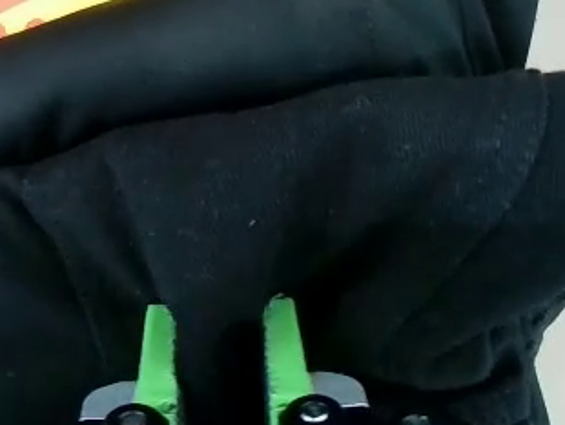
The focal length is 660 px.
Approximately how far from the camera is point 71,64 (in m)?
0.14

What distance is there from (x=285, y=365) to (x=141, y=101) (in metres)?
0.07

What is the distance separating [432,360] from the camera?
0.432ft

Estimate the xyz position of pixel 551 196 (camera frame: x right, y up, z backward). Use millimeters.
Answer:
(55, 2, -128)

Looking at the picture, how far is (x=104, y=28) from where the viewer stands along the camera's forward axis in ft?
0.44

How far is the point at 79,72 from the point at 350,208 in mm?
65

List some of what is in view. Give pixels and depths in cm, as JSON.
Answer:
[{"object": "black bottoms", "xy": [367, 190], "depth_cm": 12.9}]

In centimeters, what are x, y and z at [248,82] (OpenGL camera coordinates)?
(-0.7, 2.7, -13.8)

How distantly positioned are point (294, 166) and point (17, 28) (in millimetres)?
86

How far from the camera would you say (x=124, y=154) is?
130mm

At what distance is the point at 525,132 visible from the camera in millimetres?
126

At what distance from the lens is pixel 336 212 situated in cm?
13.0

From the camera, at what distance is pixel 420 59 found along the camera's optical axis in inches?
5.68

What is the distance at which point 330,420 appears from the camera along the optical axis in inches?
3.92
